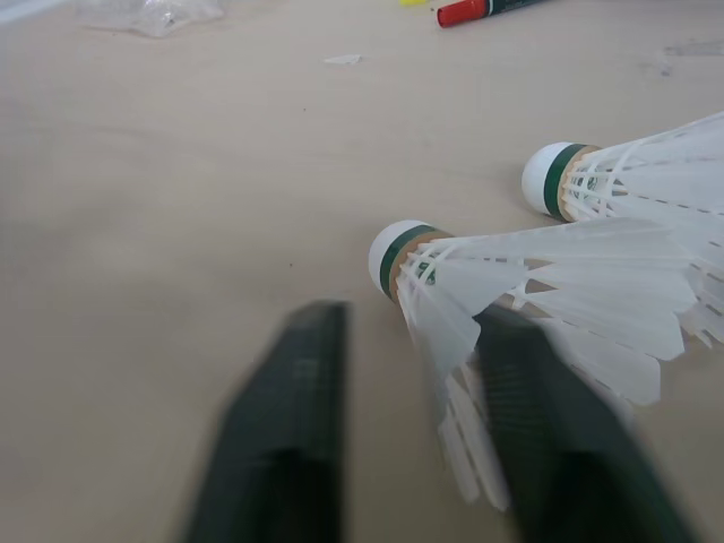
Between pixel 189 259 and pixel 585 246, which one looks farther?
pixel 189 259

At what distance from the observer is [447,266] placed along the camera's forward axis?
0.105m

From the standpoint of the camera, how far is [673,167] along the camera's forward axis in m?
0.123

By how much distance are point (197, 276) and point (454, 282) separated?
101mm

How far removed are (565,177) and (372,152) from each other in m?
0.093

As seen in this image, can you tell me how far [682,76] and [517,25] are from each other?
0.136m

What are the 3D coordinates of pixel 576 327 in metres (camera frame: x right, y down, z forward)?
(0.048, 0.012, 0.100)

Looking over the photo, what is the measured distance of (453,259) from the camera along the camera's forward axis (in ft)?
0.353

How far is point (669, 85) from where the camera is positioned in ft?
0.720

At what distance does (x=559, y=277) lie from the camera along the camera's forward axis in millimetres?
104

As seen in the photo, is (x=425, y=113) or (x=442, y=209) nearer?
(x=442, y=209)

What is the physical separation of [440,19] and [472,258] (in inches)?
11.55

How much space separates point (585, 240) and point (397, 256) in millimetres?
47

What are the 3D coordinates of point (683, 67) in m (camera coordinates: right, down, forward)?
(0.170, -0.109, 0.232)

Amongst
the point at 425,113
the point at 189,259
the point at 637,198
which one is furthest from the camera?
the point at 425,113

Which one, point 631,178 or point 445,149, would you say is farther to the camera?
point 445,149

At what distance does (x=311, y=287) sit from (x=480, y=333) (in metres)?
0.074

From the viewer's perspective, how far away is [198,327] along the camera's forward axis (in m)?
0.141

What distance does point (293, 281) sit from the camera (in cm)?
15.1

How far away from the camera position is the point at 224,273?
159 mm

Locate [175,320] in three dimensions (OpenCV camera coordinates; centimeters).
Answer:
(-6.2, 1.6, 14.5)

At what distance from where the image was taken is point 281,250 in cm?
16.5

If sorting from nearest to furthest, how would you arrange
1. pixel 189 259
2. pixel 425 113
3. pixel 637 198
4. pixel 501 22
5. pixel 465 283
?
pixel 465 283, pixel 637 198, pixel 189 259, pixel 425 113, pixel 501 22
